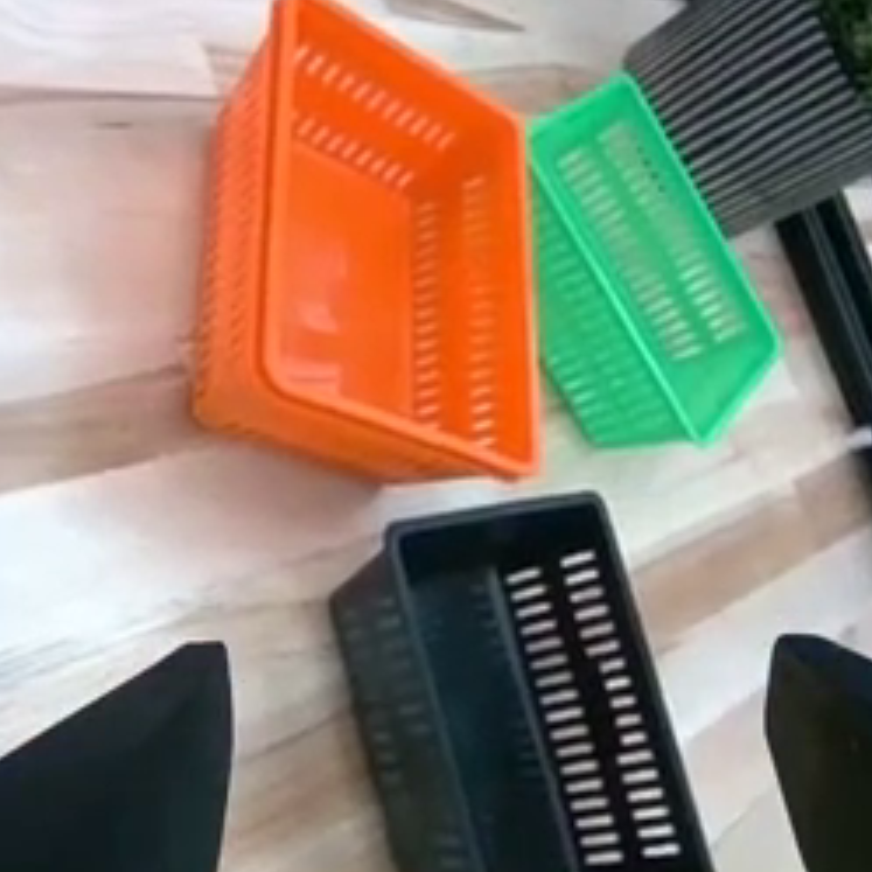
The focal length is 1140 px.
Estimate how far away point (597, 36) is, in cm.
64.1
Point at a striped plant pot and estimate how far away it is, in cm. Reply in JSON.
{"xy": [779, 134], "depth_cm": 59.6}
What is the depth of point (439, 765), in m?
0.354
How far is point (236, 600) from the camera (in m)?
0.373
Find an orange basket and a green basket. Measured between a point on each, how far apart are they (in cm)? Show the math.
Orange basket: at (365, 295), depth: about 45.2 cm
Green basket: at (653, 390), depth: about 48.6 cm
Offset across the image: about 12.7 cm
Depth offset = 48.6 - 45.2 = 3.4 cm
Straight-line distance = sqrt(offset across the image^2 + depth offset^2) = sqrt(12.7^2 + 3.4^2) = 13.1 cm
